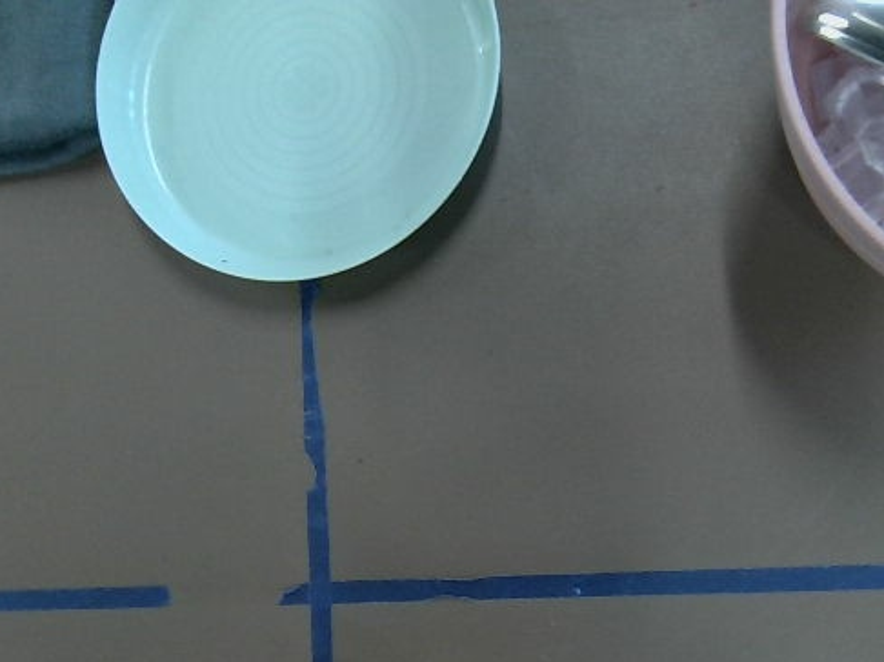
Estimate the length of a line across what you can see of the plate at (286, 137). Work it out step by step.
True size ≈ 17.7 cm
Edges: (102, 140), (481, 140)
Apparent size = 481 − 102 = 379 px
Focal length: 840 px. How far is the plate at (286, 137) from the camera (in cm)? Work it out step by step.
Distance from the camera = focal length × true size ÷ apparent size = 840 × 17.7 ÷ 379 = 39.2 cm
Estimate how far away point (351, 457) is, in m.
0.376
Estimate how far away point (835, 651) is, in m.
0.339
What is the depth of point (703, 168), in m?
0.357
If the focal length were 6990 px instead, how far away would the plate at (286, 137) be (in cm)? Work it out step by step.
Distance from the camera = focal length × true size ÷ apparent size = 6990 × 17.7 ÷ 379 = 326.4 cm
